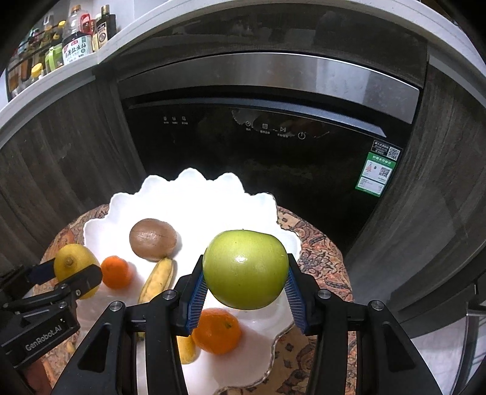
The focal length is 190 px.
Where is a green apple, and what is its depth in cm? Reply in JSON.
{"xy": [245, 265], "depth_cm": 8.4}
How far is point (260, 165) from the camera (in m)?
0.31
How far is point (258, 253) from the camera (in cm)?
8.7
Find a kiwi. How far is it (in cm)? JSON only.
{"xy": [152, 238], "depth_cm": 20.4}
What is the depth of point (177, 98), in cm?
29.1
